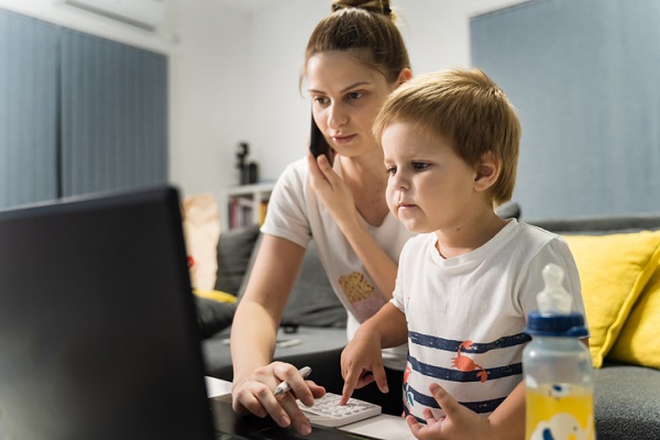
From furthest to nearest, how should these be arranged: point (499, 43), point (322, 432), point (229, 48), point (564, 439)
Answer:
point (229, 48) > point (499, 43) > point (322, 432) > point (564, 439)

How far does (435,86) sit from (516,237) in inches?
9.5

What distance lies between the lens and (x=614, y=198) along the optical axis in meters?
2.54

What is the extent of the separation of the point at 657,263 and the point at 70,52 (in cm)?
332

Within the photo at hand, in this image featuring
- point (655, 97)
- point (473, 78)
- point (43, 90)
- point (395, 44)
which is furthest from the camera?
point (43, 90)

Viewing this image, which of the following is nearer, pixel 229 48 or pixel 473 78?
pixel 473 78

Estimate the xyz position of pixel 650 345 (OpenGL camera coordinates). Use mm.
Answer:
(812, -319, -1509)

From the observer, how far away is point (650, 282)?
162cm

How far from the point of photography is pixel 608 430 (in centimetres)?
119

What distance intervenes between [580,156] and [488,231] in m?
2.01

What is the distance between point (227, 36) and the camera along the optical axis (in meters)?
4.42

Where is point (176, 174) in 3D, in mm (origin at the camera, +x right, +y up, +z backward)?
(-1061, 316, -4121)

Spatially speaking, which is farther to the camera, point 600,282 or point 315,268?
point 315,268

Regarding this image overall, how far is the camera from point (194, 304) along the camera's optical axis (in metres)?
0.39

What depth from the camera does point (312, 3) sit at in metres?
3.99

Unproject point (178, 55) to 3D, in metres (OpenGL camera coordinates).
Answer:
(-1.05, 1.14, -4.12)

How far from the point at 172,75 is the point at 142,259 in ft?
13.0

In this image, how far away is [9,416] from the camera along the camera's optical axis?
1.75 ft

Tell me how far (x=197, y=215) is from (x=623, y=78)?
254 centimetres

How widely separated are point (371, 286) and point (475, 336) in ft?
1.54

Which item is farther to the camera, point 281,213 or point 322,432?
point 281,213

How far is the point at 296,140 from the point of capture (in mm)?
4059

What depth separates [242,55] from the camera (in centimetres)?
450
